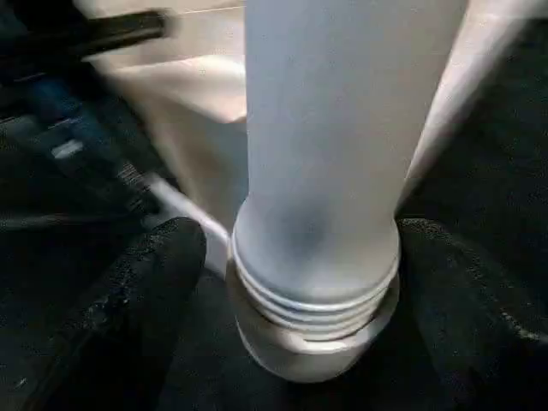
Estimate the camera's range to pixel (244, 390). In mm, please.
155 millimetres
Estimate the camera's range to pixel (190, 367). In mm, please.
162 millimetres
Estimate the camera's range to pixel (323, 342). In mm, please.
88 millimetres
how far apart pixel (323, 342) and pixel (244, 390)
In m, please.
0.087 metres
